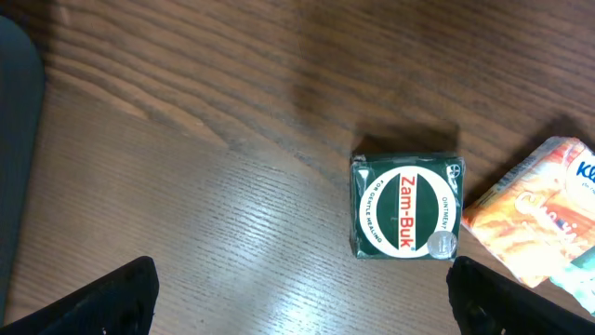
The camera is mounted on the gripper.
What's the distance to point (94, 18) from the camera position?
Close to 19.9cm.
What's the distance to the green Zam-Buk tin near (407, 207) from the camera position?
Close to 17.4cm.
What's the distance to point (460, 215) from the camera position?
Close to 17.2cm.
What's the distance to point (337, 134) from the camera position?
Close to 19.6cm.
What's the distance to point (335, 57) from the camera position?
Close to 18.8cm.
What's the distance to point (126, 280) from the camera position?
Close to 8.3cm.
